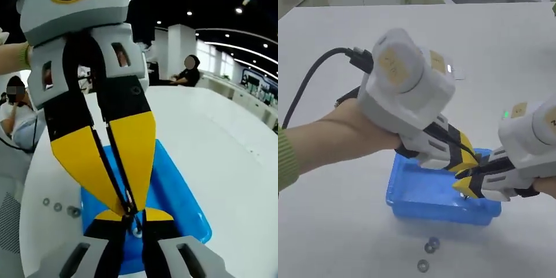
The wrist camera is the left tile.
> The spot at pixel (x=182, y=50) or the spot at pixel (x=84, y=163): which one is farther away from the camera?
The spot at pixel (x=182, y=50).
> Taking depth into account, what's the distance between the spot at pixel (x=136, y=233) and the spot at pixel (x=182, y=50)?
4.209 m.
> How much further from the camera does the spot at pixel (x=208, y=57) appear to be than the spot at pixel (x=136, y=233)?
3.573 m.
> What depth would a depth sensor at the camera report for the spot at pixel (x=235, y=127)?
0.373 m.
> Please verify whether the lens is less than 3 m from the spot at pixel (x=217, y=67). Answer yes or no.
No.
> What's the straight distance from the spot at pixel (x=84, y=163) over to the spot at pixel (x=174, y=209)?
0.147 m.
> Could you work out the distance between the spot at pixel (x=235, y=127) and the spot at pixel (x=217, y=67)?
5.944 m.
> What depth would a depth sensor at the camera report for the spot at pixel (x=174, y=209)?
0.141 m.
